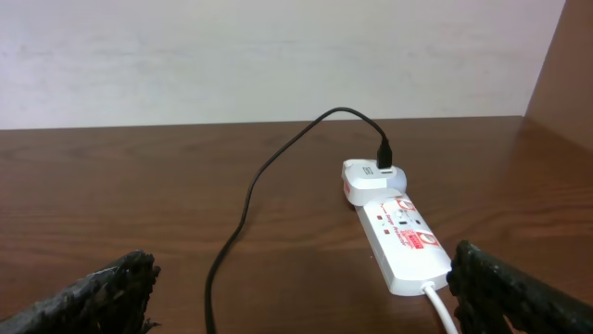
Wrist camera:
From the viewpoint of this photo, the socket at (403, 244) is 0.294 metres away.
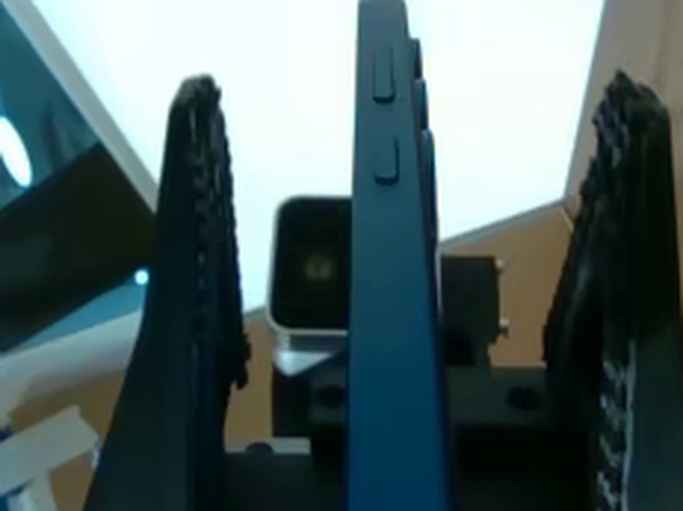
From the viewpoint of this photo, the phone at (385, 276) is 0.108 metres away.
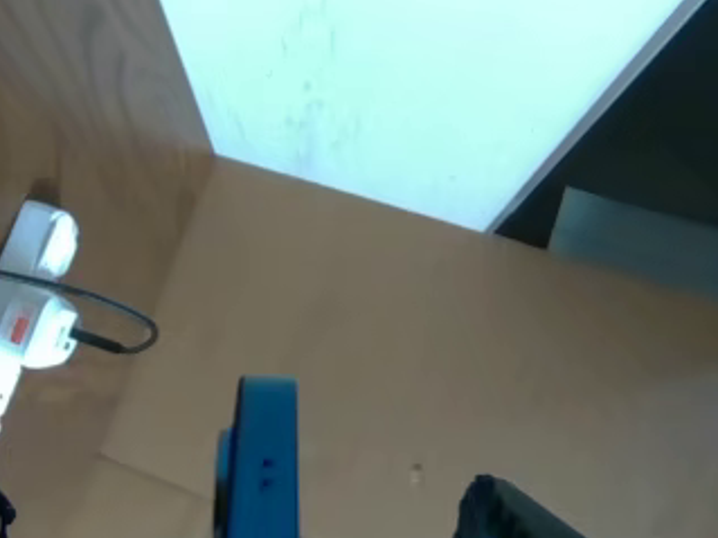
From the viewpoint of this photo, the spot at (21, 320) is 0.442 metres away.
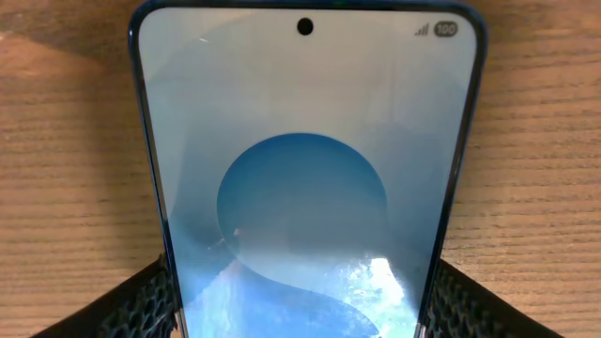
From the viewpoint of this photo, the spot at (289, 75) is 0.066 metres away.
